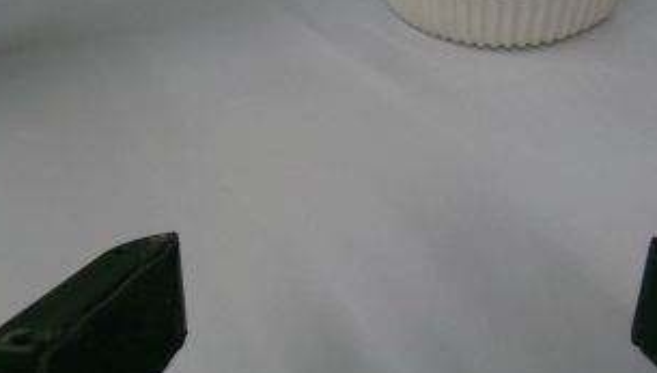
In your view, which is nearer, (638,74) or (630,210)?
(630,210)

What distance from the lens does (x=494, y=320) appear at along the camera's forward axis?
0.14 metres

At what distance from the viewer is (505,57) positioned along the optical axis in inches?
9.60

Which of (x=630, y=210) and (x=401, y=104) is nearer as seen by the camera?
(x=630, y=210)

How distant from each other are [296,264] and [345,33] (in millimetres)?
169

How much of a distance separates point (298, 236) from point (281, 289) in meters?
0.03

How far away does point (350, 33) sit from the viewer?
0.951 feet

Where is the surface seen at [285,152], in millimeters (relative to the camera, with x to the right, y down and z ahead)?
(-20, -16, 224)

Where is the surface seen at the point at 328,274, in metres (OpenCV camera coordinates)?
(0.000, 0.032, 0.170)

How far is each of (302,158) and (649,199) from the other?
0.14 meters

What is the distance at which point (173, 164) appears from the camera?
0.764 feet

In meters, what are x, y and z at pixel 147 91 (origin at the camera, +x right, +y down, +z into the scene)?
(-0.106, -0.055, 0.286)

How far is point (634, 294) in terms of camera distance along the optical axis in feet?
0.47

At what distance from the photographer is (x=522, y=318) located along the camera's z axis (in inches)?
5.68

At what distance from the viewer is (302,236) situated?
0.19m

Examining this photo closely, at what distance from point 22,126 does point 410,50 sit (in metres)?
0.23

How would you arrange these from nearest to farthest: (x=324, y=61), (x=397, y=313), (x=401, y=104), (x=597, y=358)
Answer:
(x=597, y=358) < (x=397, y=313) < (x=401, y=104) < (x=324, y=61)

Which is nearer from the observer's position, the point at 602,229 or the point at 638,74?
the point at 602,229

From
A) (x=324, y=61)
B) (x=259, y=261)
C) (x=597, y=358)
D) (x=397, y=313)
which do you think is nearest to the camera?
(x=597, y=358)

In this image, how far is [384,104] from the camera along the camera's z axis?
235mm

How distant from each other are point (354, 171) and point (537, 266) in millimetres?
86

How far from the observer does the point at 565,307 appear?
0.14m
